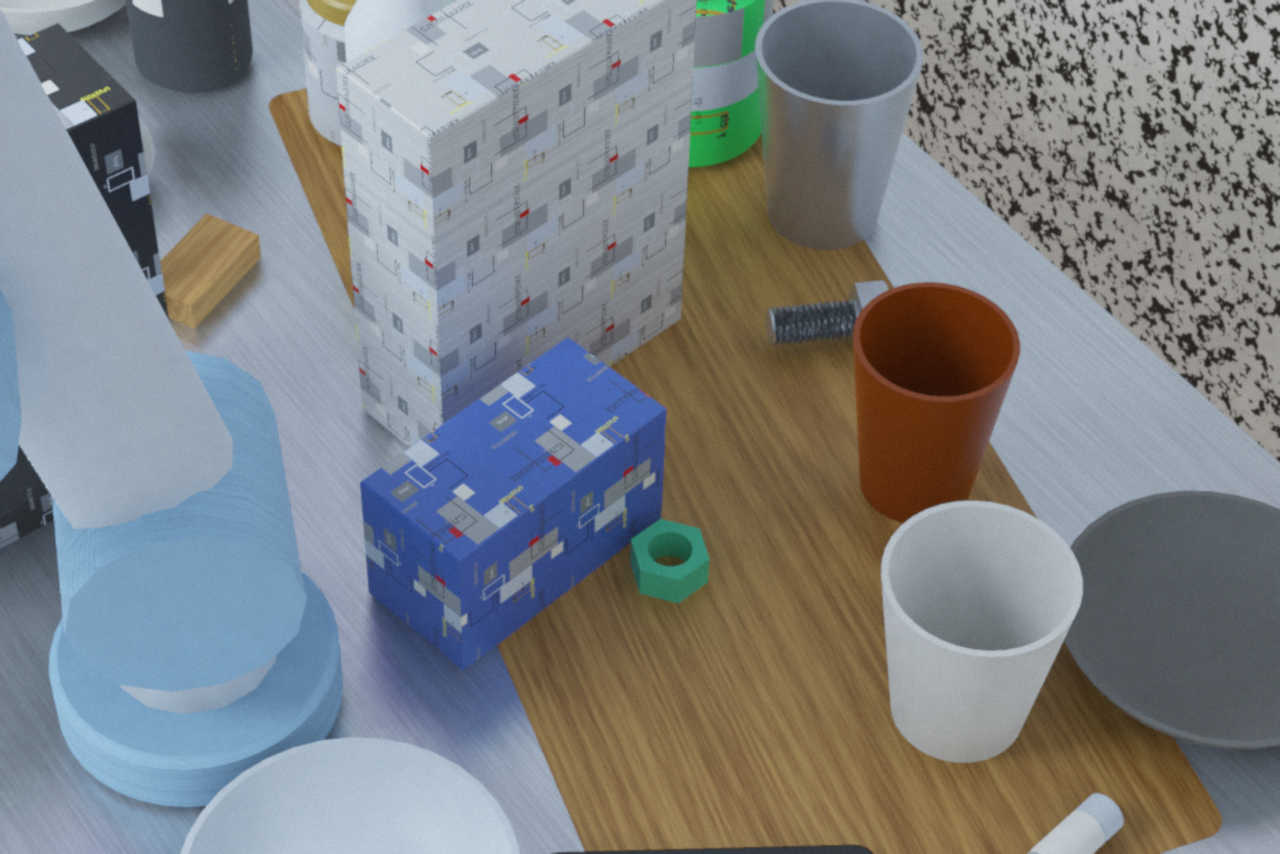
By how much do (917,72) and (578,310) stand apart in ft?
0.676

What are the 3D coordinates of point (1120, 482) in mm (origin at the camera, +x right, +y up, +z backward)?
(228, -26, -1263)

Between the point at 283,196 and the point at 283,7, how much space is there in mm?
156

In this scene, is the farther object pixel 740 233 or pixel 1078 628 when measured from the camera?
pixel 740 233

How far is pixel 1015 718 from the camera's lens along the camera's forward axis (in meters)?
1.130

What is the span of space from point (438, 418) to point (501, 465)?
0.079m

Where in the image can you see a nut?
[674, 545]

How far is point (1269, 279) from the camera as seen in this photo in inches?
68.16

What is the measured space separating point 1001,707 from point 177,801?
1.141ft

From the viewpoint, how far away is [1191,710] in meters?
1.167

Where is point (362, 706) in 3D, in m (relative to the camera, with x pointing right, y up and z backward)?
(-0.121, -0.122, -1.163)

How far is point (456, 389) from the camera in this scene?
121.8 cm

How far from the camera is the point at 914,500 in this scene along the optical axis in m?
1.225

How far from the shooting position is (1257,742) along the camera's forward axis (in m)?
1.120

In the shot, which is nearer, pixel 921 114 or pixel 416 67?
pixel 416 67

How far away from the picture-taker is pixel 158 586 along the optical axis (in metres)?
1.029

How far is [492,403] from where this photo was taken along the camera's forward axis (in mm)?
1181

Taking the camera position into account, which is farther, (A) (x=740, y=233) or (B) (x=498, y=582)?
(A) (x=740, y=233)
